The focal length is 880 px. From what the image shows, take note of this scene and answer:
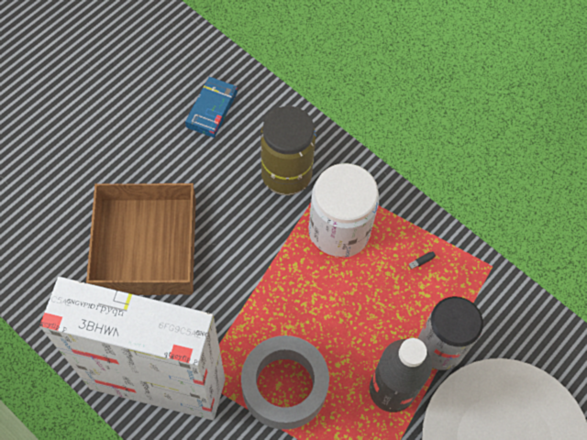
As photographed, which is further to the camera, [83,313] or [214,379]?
[214,379]

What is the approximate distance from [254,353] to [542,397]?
1.274 ft

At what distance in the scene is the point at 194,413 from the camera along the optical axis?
1147mm

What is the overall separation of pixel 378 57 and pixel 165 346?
166.8 centimetres

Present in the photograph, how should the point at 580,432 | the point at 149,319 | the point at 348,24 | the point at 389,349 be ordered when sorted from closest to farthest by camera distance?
the point at 149,319
the point at 389,349
the point at 580,432
the point at 348,24

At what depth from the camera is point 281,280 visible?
124.0 cm

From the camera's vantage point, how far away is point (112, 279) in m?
1.232

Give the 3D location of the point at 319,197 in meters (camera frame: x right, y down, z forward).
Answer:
(0.034, -0.029, 1.148)

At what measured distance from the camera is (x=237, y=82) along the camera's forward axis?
4.502 ft

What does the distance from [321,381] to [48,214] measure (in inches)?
18.44

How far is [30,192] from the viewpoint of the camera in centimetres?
128.6

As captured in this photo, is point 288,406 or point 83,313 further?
point 288,406

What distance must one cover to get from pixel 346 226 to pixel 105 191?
0.355 metres

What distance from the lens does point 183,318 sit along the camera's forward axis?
0.919 metres

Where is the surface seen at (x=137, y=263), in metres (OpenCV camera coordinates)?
(-0.221, 0.061, 1.242)

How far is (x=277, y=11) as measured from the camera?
2.480m

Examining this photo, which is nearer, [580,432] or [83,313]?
[83,313]

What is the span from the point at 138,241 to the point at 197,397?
0.296m

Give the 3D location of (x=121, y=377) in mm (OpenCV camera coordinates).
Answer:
(-205, 187, 1047)

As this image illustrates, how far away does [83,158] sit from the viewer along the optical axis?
4.303 ft

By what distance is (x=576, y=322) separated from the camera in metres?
1.227

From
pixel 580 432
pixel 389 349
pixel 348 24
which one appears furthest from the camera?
pixel 348 24

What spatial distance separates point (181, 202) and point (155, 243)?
0.241 ft
